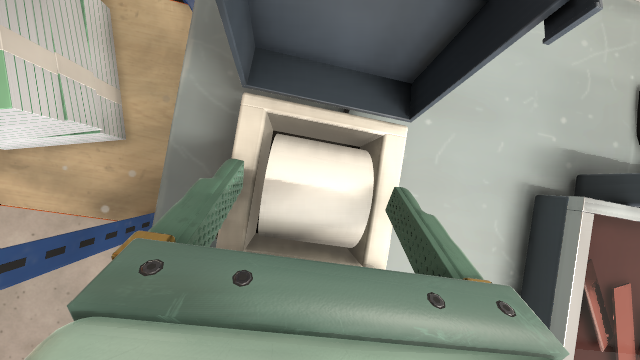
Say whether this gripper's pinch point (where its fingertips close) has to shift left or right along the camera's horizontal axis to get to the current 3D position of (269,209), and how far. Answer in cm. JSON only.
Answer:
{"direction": "left", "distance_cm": 3.3}

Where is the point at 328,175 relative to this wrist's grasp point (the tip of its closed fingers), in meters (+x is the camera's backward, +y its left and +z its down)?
(-0.005, -0.006, -0.008)

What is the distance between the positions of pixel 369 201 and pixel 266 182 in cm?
7.1

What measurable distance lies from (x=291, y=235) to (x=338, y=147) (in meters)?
0.076

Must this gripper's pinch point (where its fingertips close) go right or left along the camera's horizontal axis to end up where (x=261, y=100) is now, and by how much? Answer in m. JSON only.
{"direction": "left", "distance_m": 0.043}

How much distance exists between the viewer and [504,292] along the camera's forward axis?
0.226 feet

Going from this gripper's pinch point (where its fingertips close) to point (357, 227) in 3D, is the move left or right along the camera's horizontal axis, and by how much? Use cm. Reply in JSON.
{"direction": "right", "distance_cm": 2.7}

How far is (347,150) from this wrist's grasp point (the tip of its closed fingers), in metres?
0.043

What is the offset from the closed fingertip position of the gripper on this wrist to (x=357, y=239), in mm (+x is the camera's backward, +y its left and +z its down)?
(-17, -28, 39)

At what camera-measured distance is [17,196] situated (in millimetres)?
419

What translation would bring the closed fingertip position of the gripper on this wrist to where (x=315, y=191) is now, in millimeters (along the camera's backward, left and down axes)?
(-2, 2, 3)

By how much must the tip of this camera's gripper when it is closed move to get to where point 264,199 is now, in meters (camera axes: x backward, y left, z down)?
(0.001, 0.036, 0.008)

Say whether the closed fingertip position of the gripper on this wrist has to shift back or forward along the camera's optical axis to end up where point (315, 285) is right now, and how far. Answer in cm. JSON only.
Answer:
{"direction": "back", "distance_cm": 9.5}

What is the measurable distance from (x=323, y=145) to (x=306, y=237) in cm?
7.0

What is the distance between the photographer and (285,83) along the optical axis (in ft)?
0.553

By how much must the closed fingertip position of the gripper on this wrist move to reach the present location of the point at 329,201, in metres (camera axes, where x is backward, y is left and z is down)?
(-0.003, -0.007, 0.010)

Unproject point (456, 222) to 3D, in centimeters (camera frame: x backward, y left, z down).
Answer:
(-27.2, -16.1, 5.0)

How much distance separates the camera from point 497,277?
0.279m

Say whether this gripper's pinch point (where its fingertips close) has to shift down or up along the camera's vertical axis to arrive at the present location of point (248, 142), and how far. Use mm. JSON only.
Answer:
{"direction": "up", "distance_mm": 32}

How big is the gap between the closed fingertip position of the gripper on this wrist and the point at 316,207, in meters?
0.014
